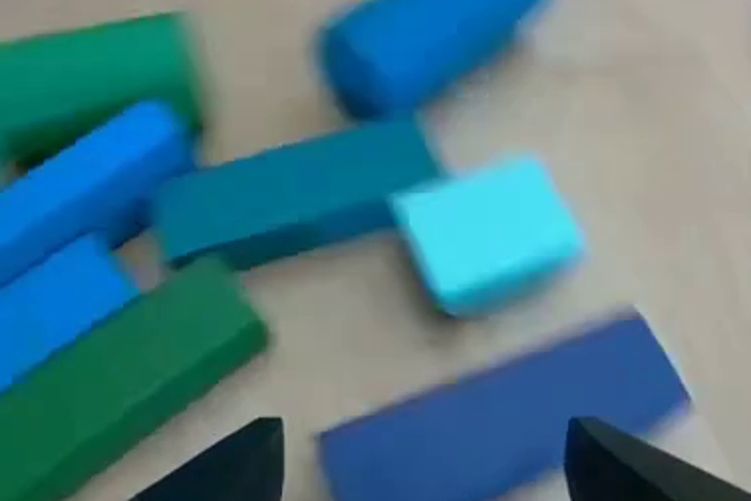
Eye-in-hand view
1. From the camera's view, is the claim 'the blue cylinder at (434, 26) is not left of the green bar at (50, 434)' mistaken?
No
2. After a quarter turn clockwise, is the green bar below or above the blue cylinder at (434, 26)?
Above
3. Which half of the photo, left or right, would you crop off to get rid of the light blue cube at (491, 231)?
Right
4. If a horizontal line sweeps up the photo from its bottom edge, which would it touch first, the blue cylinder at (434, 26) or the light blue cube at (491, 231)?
The light blue cube
